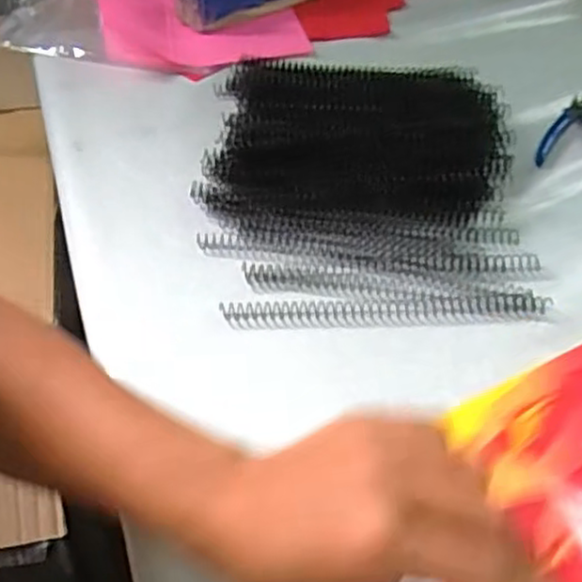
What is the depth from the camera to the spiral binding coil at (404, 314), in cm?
48.6
